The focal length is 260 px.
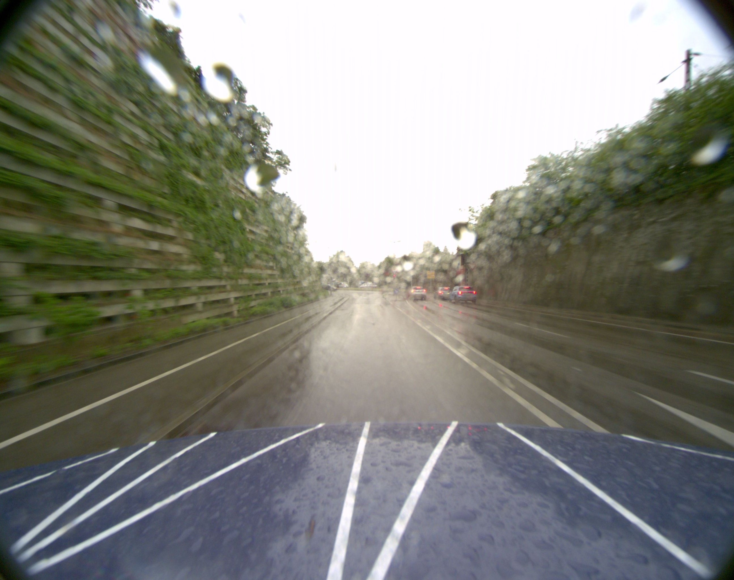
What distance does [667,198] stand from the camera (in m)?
9.70

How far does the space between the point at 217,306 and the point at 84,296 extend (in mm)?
5350

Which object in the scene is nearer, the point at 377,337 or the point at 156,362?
the point at 156,362

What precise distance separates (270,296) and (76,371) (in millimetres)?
11924

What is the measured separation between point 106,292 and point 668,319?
16.8 m

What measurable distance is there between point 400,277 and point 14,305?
6083 cm

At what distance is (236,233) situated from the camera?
13050 mm

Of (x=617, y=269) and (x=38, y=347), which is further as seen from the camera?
(x=617, y=269)

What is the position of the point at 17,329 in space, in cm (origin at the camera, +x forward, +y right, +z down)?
(387, -527, 55)

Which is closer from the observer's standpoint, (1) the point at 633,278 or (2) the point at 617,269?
(1) the point at 633,278

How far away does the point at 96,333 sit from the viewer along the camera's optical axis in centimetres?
595

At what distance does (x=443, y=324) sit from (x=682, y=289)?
7.76m

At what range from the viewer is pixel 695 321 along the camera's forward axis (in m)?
8.04

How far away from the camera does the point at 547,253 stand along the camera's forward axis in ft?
54.6

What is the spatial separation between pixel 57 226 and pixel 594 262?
63.0 ft

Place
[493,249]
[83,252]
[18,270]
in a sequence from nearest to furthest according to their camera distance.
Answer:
1. [18,270]
2. [83,252]
3. [493,249]

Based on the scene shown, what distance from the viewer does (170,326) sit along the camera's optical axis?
678 cm

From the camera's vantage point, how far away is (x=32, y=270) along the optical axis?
4.92 meters

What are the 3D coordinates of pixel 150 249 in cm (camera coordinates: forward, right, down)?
(777, -658, -130)

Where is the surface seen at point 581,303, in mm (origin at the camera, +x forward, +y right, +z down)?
(12887, 10642, 516)

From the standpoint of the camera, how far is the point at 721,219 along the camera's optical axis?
792cm

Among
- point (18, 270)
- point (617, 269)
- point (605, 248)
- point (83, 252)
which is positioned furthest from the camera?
point (605, 248)

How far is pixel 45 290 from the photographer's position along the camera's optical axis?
4983 mm
